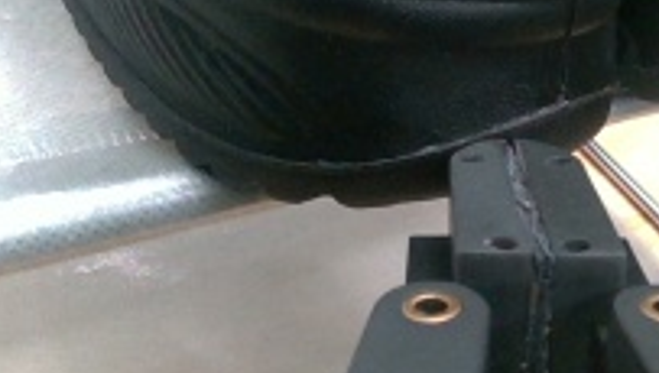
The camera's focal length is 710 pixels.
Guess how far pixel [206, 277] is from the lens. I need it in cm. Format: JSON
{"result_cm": 35.4}
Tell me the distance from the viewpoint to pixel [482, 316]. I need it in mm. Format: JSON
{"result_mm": 71}
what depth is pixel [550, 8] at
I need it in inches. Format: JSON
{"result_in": 5.0}
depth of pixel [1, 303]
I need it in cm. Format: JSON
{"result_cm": 33.3}
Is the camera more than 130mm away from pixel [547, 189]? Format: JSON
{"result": false}
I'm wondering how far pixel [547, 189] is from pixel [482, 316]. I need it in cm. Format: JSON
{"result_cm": 3.3}
